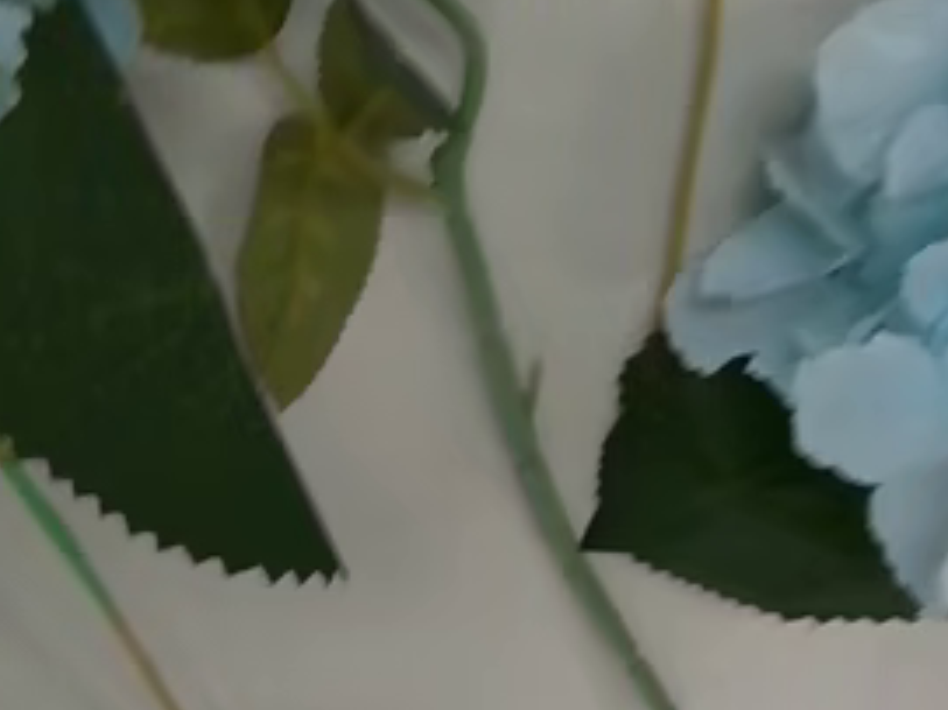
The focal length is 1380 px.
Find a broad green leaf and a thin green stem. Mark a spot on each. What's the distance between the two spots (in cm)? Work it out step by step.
Broad green leaf: at (313, 229), depth ≈ 27.5 cm
Thin green stem: at (505, 393), depth ≈ 30.3 cm
Gap in the image plane ≈ 5.4 cm
Depth gap = 30.3 - 27.5 = 2.8 cm
Total distance = sqrt(gap in the image plane^2 + depth gap^2) = sqrt(5.4^2 + 2.8^2) = 6.1 cm
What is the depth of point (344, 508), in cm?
29.7
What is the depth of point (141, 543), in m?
0.281
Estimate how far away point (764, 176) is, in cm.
31.4
